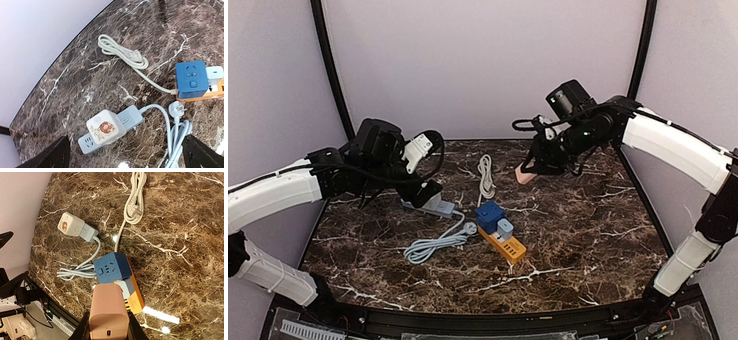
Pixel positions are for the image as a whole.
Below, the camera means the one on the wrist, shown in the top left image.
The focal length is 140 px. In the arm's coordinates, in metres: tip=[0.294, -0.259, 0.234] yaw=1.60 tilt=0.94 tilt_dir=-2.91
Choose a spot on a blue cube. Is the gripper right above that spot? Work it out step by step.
Blue cube: at (191, 80)
Spot straight below the gripper: (153, 141)
Gap right in the image: about 0.085 m
Gap up in the image: about 0.100 m
Image right, in the arm's axes = (cos(yaw), sin(yaw)) = (cos(1.60), sin(1.60)) = (-0.029, 1.000)
Image up, in the arm's axes = (-sin(yaw), cos(yaw)) = (-1.000, -0.029)
Move = gap right * image right + gap up * image up = 0.085 * (-0.029, 1.000) + 0.100 * (-1.000, -0.029) = (-0.102, 0.082) m
Goal = tip + move = (0.294, -0.259) + (-0.102, 0.082) = (0.192, -0.177) m
Length of the move = sqrt((-0.102)^2 + 0.082^2) = 0.131 m
Lined up (within 0.02 m)? 0.131 >= 0.02, so no
